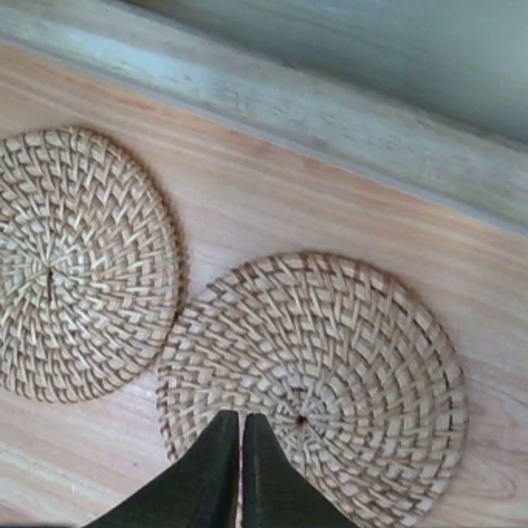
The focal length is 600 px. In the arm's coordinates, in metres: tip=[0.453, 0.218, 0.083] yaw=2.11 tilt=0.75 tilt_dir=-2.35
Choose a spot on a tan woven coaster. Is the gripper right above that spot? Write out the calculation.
Tan woven coaster: pixel (310, 341)
Going straight down, the gripper lands at: (285, 383)
Error right in the image ~ 0.009 m
Error up in the image ~ 0.015 m
Image right, in the arm's axes = (cos(yaw), sin(yaw)) = (cos(2.11), sin(2.11)) = (-0.513, 0.858)
Image up, in the arm's axes = (-sin(yaw), cos(yaw)) = (-0.858, -0.513)
Move = error right * image right + error up * image up = 0.009 * (-0.513, 0.858) + 0.015 * (-0.858, -0.513) = (-0.017, 0.000) m
Goal = tip + move = (0.453, 0.218) + (-0.017, 0.000) = (0.436, 0.218) m
Distance to move = sqrt((-0.017)**2 + 0.000**2) = 0.017 m
Lined up (within 0.02 m)? 0.017 < 0.02, so yes
